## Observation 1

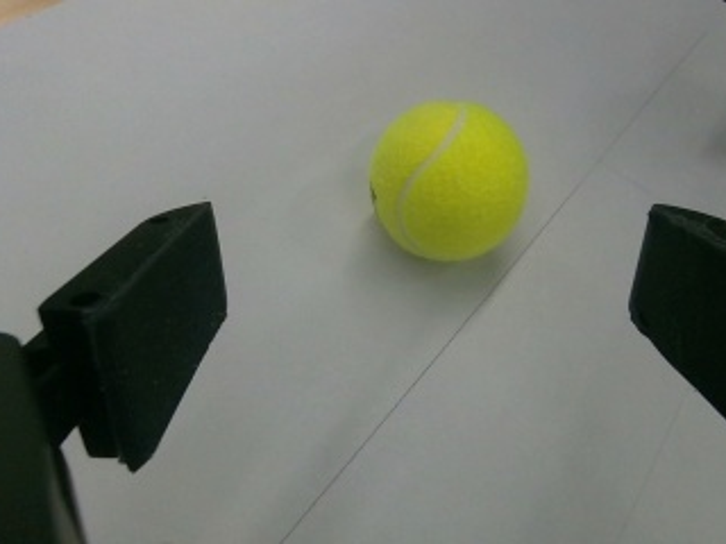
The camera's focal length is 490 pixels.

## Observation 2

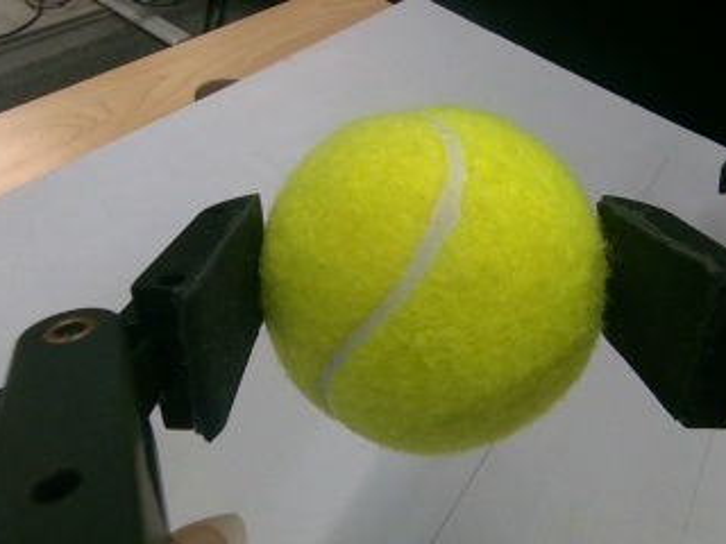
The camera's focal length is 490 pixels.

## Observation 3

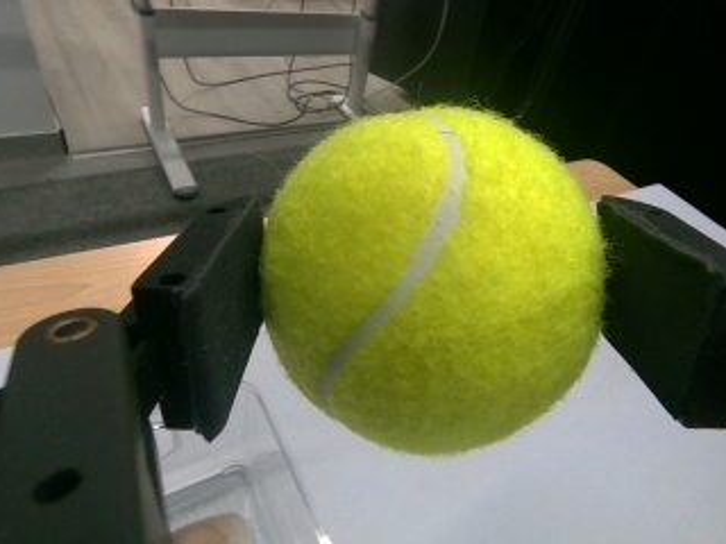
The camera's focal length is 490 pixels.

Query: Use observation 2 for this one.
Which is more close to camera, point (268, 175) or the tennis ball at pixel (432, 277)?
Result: The tennis ball at pixel (432, 277)
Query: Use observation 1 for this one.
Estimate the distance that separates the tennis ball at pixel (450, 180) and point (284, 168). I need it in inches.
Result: 3.9 in
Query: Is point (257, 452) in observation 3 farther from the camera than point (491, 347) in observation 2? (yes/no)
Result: Yes
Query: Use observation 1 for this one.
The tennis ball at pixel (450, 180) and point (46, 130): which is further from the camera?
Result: Point (46, 130)
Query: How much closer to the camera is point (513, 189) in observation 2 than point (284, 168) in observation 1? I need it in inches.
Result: 6.9 in
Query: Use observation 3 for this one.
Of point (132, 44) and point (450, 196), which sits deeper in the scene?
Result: Point (132, 44)
